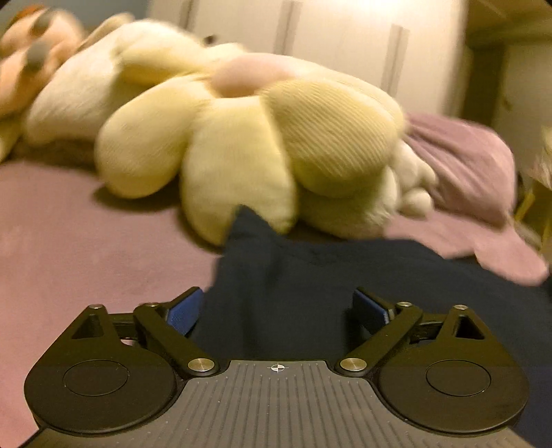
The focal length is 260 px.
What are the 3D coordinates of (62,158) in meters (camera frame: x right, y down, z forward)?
(-0.500, -0.162, 0.433)

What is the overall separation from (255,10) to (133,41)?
4.870 ft

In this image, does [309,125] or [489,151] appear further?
[489,151]

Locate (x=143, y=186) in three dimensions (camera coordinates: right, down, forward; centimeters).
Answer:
(-18.4, -5.8, 32.0)

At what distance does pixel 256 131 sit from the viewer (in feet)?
0.94

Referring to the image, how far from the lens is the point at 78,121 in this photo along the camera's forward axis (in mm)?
369

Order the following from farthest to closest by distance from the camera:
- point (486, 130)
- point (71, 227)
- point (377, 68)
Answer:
point (377, 68) > point (486, 130) > point (71, 227)

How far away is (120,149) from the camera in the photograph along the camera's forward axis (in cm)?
29.5

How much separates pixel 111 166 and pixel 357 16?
6.196 ft

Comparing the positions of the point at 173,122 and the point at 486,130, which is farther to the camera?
the point at 486,130

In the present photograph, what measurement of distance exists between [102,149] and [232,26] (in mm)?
1797

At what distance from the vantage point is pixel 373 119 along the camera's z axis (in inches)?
10.73

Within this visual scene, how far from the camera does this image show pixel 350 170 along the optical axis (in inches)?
10.74

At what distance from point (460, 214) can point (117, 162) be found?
705 mm

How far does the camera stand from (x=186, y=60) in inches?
12.83

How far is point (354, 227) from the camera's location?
0.32m

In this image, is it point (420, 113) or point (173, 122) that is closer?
point (173, 122)

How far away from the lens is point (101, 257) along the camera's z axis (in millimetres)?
242

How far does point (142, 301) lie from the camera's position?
21.0cm

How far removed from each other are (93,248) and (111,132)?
168 mm

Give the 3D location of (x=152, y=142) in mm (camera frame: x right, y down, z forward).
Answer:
(-162, -112, 296)

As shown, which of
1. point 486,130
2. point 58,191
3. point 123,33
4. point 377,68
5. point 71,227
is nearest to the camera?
point 71,227

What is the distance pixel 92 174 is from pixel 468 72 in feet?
13.31
